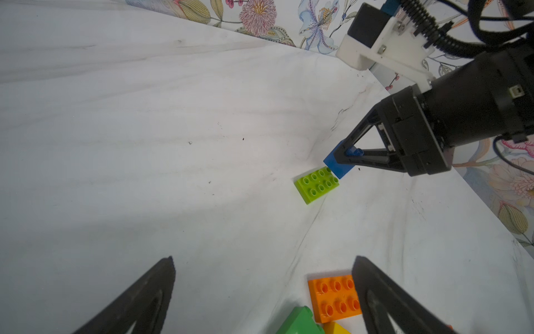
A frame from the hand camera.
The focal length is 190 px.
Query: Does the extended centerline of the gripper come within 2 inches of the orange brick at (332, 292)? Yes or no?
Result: no
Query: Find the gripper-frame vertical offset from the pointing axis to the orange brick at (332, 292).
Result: 97 millimetres down
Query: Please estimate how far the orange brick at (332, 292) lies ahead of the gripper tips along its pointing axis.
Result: ~45 millimetres
